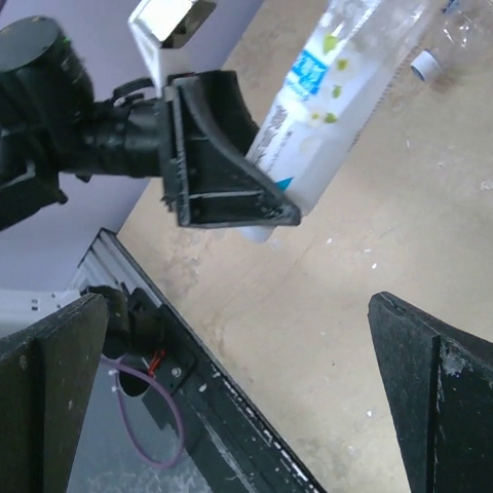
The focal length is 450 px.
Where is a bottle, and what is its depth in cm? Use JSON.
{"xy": [368, 33], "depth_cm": 24.8}
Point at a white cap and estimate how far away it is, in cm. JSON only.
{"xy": [424, 64], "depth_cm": 50.5}
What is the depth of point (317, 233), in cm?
58.4
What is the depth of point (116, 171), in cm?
34.1
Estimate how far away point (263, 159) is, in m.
0.30
